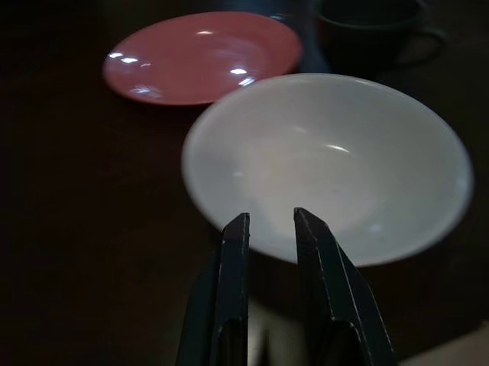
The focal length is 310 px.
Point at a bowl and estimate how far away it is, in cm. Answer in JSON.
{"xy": [344, 148], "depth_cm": 23.1}
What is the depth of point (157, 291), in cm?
18.6
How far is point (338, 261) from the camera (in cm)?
7.7
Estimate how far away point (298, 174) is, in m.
0.22
